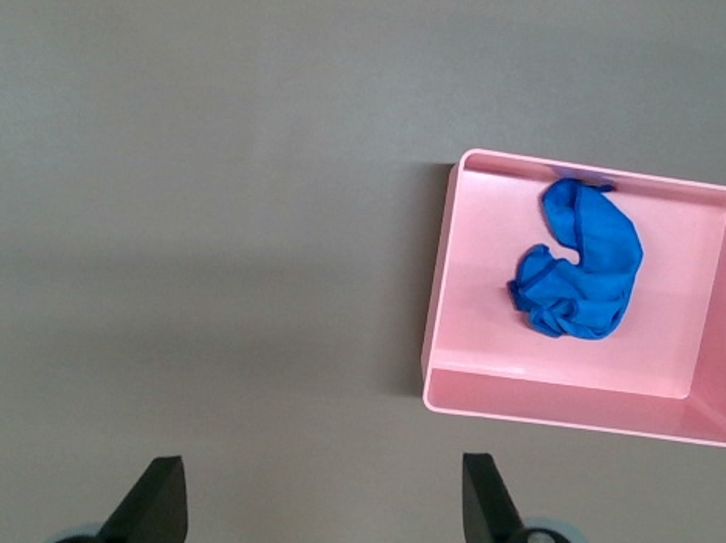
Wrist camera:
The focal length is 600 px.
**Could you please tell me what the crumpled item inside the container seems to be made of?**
It seems to be made of soft fabric.

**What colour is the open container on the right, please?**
Pink

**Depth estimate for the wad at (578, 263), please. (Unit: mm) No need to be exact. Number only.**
638

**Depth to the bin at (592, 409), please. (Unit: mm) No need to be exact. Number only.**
614

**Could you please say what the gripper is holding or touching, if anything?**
Nothing; it appears empty

